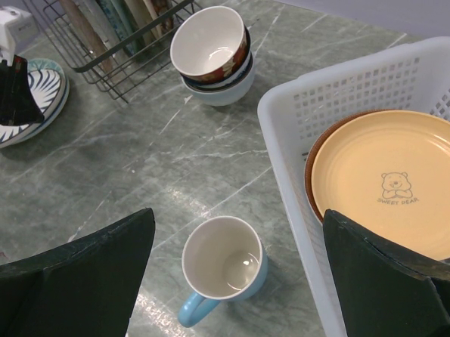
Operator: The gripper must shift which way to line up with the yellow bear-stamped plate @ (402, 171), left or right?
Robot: Right, I think.
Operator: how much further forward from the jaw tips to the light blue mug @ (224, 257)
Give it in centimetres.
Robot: Around 8.1 centimetres forward.
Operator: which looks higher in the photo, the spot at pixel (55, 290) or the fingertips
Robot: The fingertips are higher in the photo.
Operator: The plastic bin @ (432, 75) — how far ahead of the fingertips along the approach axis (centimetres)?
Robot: About 26.3 centimetres, forward only.
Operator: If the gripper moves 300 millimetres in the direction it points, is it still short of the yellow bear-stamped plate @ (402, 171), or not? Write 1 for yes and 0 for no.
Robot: 0
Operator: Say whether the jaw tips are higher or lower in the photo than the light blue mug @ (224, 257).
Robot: In the photo, the jaw tips appear higher than the light blue mug @ (224, 257).
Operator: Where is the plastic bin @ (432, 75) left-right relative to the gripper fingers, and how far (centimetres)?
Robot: Close to 24.0 centimetres right.
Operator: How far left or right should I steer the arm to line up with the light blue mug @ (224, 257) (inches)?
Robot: It comes to 1.0 inches left.
